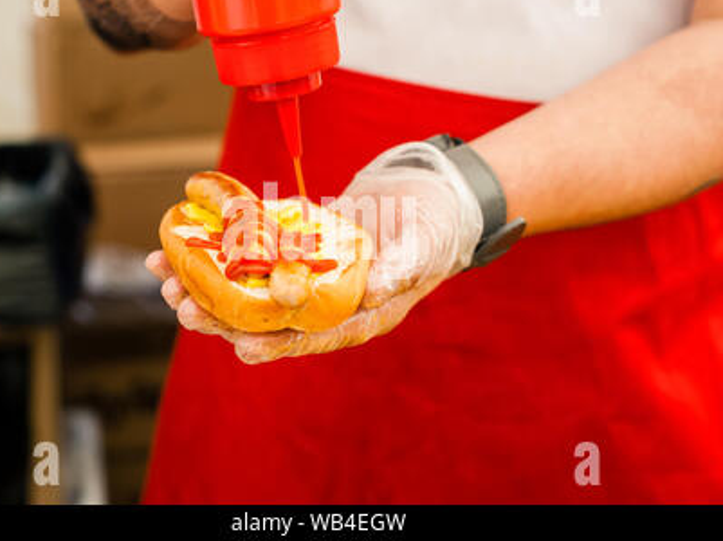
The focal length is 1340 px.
* **further back: the hot dog bun or the point at (686, 329):** The point at (686, 329)
* **point-to-point distance the hot dog bun near (285, 276)–the transparent glove near (401, 265):** 6.9cm
* **3D dist the black wristband near (485, 199) to the point at (686, 329):** 21.2cm
* **the transparent glove near (401, 265) z distance from camera:** 71.8cm
